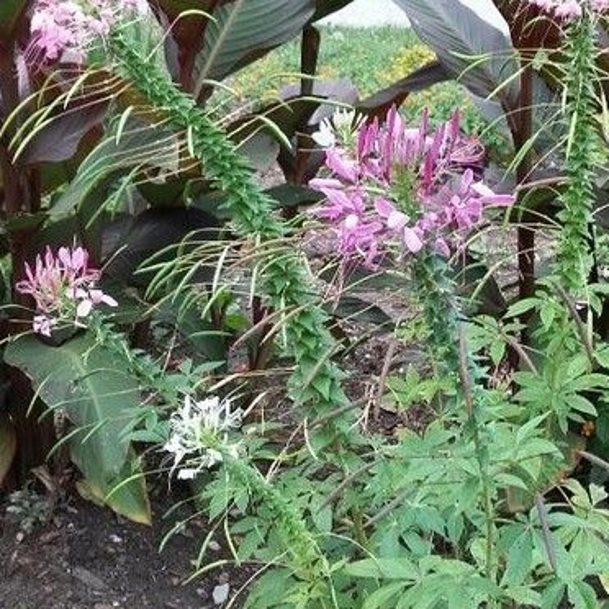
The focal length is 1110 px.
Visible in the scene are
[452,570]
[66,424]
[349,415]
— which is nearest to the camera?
[452,570]

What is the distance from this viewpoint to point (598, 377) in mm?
1458

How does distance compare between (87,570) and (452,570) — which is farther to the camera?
(87,570)

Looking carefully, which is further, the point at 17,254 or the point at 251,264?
the point at 17,254

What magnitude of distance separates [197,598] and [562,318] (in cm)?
121

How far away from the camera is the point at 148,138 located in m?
1.90

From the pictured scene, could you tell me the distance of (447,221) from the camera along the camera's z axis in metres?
1.13

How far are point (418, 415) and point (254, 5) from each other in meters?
1.10

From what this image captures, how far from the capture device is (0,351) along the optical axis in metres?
2.37

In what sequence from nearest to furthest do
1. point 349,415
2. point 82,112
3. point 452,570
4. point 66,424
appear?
point 452,570
point 349,415
point 82,112
point 66,424

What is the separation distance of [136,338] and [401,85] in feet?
2.72

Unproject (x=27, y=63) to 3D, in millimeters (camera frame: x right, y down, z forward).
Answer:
(-500, -436, 2029)

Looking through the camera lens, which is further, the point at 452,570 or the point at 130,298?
the point at 130,298

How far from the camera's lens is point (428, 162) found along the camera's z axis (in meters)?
1.08

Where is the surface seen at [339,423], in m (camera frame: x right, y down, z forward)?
(0.05, 0.17, 1.60)

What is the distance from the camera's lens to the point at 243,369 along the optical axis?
278cm

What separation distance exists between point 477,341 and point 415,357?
59 cm

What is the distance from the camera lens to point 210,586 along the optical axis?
95.9 inches

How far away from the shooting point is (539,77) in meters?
2.45

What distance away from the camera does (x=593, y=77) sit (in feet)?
4.40

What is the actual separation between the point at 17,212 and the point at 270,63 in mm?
4089

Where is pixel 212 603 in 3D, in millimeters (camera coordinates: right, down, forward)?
(-196, 635, 2396)

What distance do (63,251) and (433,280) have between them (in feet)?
1.98
